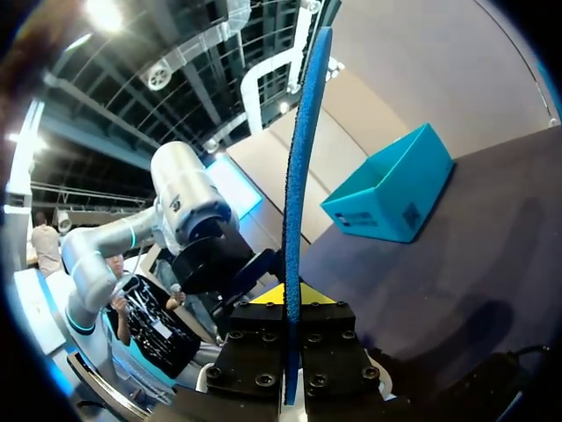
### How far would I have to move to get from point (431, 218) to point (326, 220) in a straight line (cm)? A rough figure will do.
About 180 cm.

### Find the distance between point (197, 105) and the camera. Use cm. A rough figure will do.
About 387 cm.

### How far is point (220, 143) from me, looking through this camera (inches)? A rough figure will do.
About 215 in.

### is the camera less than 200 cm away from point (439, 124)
Yes.

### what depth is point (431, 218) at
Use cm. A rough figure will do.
About 32 cm.

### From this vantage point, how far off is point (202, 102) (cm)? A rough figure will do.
About 367 cm.

